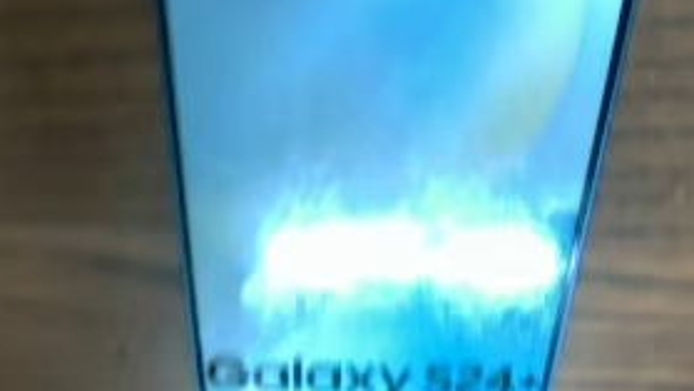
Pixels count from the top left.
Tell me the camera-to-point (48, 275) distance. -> 16.8 centimetres
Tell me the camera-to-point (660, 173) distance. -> 15.1 centimetres
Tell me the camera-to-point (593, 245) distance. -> 16.0 centimetres
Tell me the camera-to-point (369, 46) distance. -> 12.7 centimetres
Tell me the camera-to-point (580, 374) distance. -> 18.0 centimetres
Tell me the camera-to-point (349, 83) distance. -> 13.1 centimetres
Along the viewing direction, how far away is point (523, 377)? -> 16.7 centimetres
